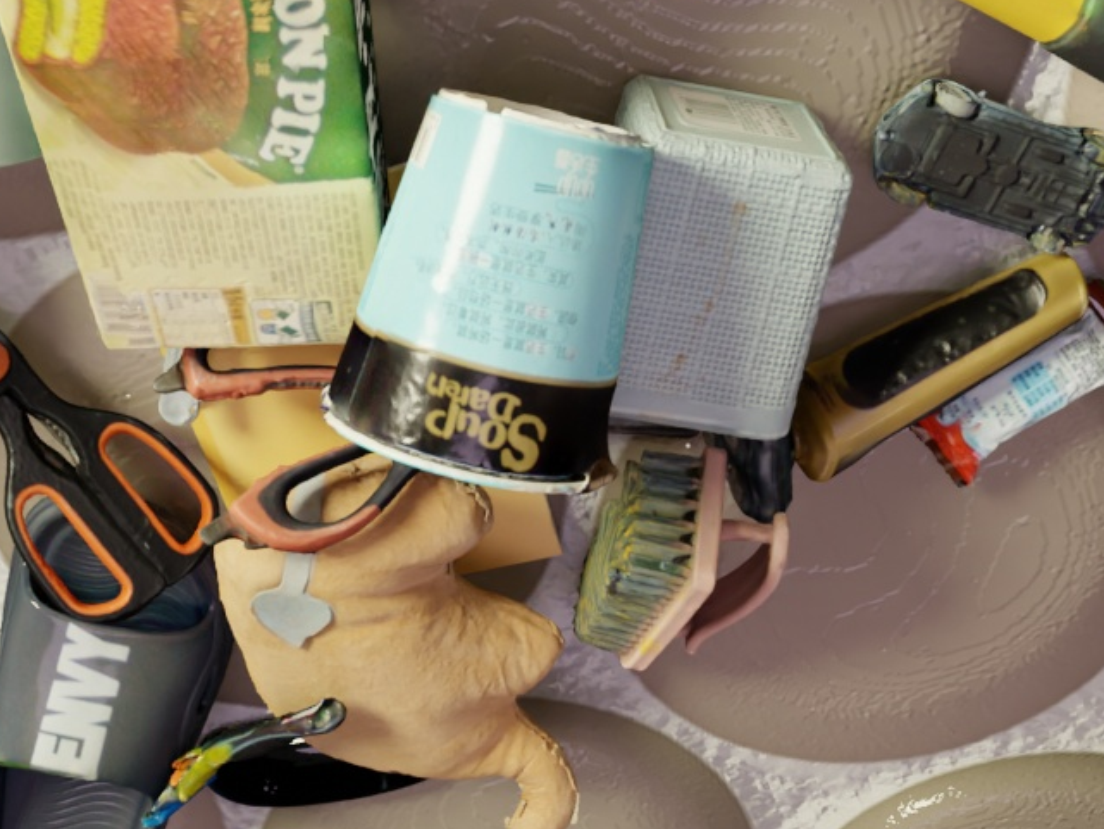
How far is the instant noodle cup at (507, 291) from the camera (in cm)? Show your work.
Opposite edges: (540, 107), (446, 478)
True span ≈ 13.3 cm
Span in the image = sqrt((540 - 446)^2 + (478 - 107)^2) = 383 px
Focal length ≈ 1580 px
Depth = focal length * true span / span in the image = 1580 * 13.3 / 383 = 54.9 cm
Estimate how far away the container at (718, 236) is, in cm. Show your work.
Opposite edges: (731, 89), (731, 436)
True span ≈ 13.5 cm
Span in the image = 436 - 89 = 347 px
Depth = focal length * true span / span in the image = 1580 * 13.5 / 347 = 61.5 cm
